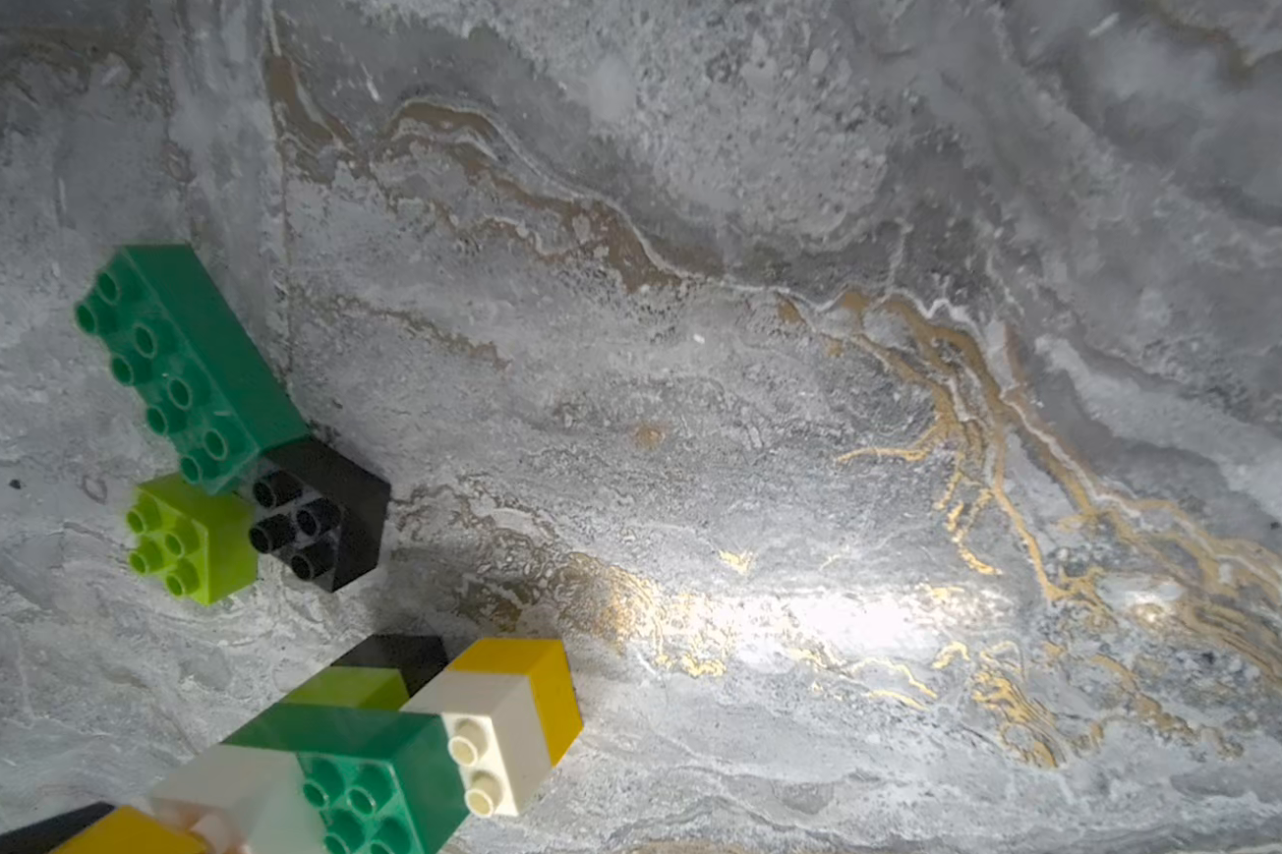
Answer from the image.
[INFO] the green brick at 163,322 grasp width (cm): 3.6
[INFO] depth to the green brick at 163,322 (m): 0.192
